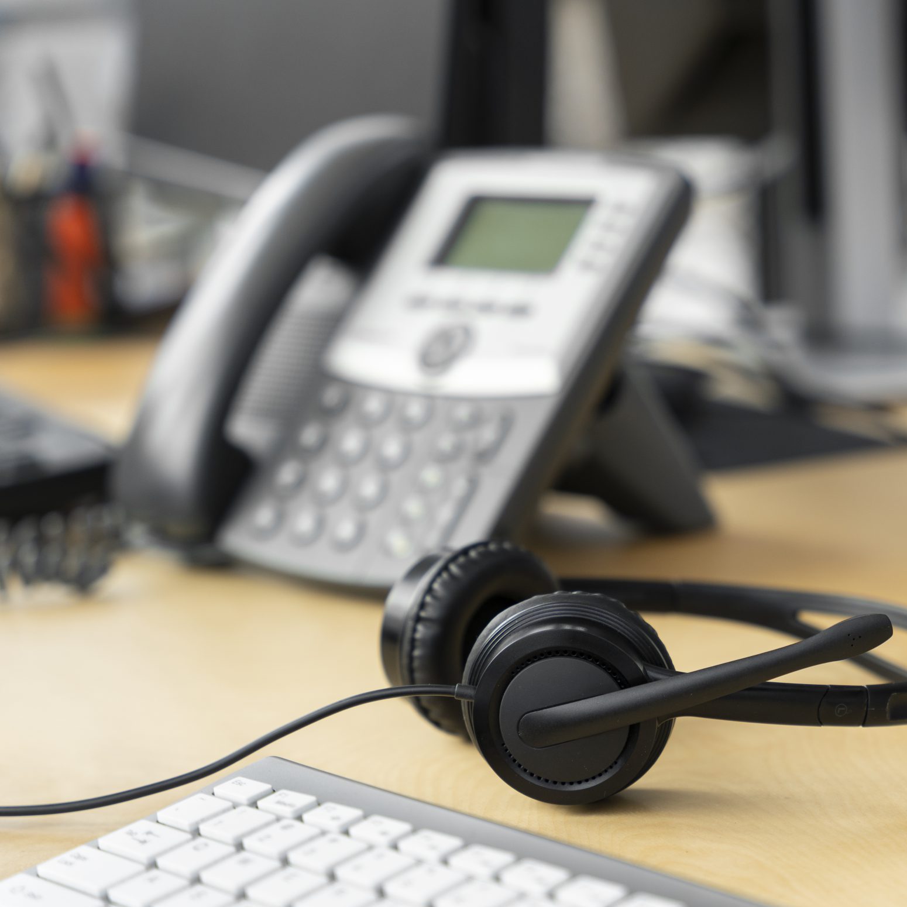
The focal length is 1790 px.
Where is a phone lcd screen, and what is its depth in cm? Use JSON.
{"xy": [512, 234], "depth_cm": 68.8}
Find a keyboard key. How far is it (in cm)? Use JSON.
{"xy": [88, 870], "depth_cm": 44.5}
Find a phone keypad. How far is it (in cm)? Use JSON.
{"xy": [377, 473], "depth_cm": 66.1}
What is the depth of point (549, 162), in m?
0.70
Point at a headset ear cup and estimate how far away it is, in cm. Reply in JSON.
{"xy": [570, 648], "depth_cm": 47.8}
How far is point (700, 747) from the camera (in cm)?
52.0
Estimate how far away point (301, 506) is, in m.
0.68
